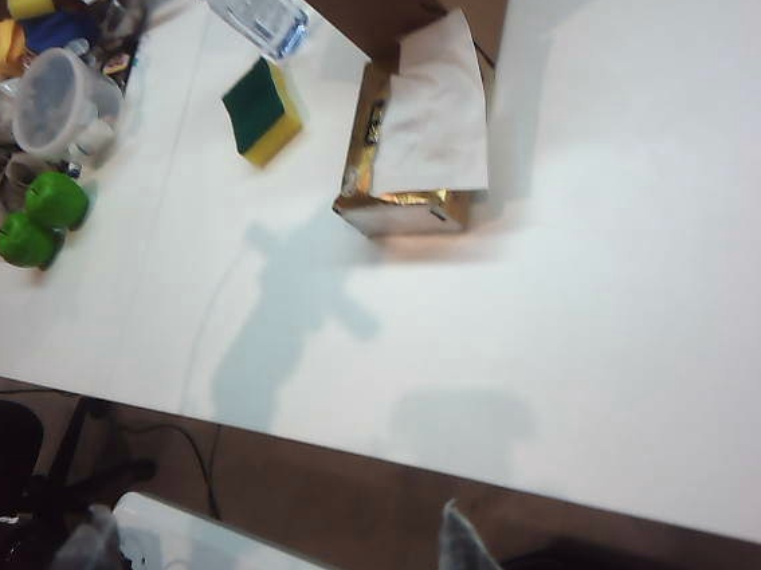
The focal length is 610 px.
1. Is the brown cardboard box at <377, 2> within a radius of 690 mm around the gripper fingertips? Reply YES or NO.
YES
